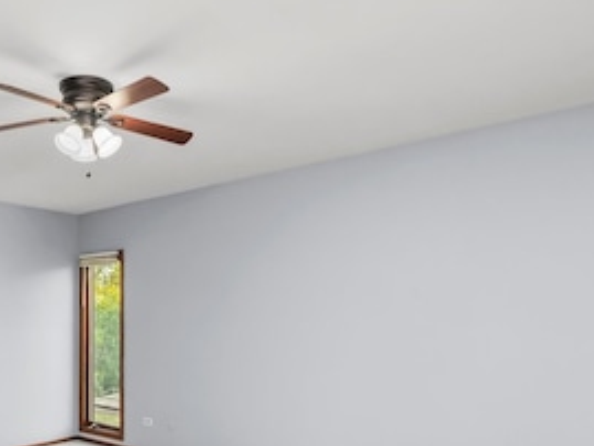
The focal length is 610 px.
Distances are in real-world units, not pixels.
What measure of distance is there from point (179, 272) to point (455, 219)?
2.43 meters

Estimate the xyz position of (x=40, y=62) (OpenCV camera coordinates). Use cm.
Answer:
(-117, -73, 272)

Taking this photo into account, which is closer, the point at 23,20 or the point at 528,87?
the point at 23,20

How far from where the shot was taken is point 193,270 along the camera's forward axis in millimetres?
5458

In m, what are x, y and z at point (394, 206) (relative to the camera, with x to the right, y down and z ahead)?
(0.61, -0.08, 4.55)

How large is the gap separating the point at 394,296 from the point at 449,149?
1.01m

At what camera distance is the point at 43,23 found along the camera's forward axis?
2397 millimetres

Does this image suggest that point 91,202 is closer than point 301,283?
No

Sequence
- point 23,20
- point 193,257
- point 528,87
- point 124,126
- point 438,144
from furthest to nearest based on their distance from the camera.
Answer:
1. point 193,257
2. point 438,144
3. point 528,87
4. point 124,126
5. point 23,20

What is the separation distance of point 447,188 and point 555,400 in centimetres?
144

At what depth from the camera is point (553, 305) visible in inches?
154

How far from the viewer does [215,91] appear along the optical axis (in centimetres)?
329

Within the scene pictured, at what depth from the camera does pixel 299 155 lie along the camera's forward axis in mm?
4676

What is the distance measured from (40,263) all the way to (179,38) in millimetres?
4019

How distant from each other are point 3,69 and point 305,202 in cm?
267

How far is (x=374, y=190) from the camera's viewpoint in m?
4.64

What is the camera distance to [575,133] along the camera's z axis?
3.99 m

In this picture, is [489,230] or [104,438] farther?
[104,438]

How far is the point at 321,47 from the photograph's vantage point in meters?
2.90

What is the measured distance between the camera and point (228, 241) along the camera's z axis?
17.4 ft

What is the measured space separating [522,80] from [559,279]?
116 cm

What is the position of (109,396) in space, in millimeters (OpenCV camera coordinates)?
(-2020, 1863, 6175)

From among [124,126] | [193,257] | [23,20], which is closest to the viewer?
[23,20]
